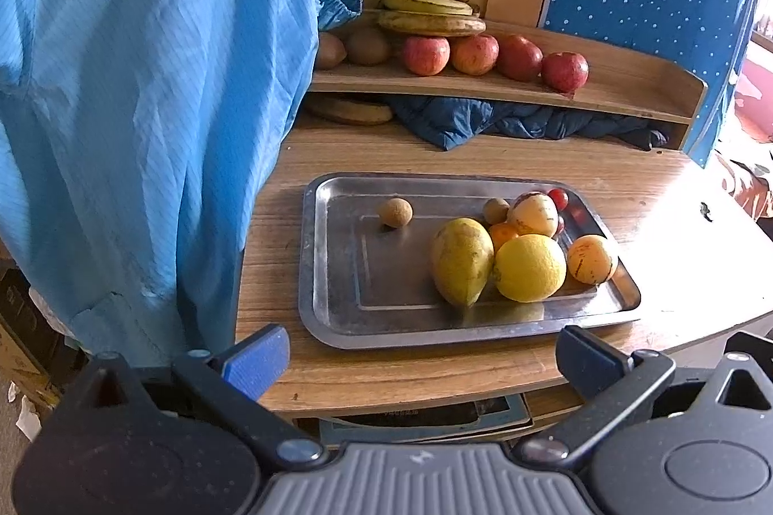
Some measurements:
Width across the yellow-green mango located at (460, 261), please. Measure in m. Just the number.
0.048
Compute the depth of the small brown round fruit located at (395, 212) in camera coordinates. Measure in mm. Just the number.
376
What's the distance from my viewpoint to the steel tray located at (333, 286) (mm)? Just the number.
323
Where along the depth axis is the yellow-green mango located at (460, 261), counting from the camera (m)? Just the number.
0.308
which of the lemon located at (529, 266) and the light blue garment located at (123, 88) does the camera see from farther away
lemon
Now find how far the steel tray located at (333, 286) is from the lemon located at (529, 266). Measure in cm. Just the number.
15.3
